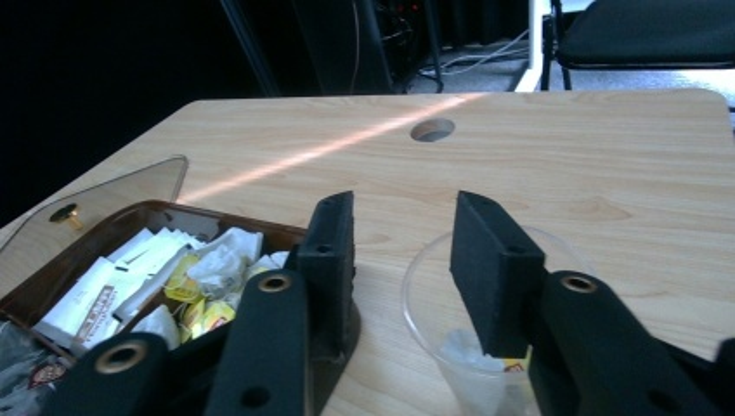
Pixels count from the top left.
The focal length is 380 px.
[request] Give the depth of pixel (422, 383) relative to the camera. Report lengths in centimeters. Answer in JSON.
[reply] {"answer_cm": 21.4}
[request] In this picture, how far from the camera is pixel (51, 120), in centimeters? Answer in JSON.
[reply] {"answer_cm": 95.4}
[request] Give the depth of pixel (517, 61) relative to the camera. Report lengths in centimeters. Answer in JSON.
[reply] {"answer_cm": 185.9}
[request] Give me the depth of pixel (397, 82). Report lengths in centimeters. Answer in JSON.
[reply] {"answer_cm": 181.6}
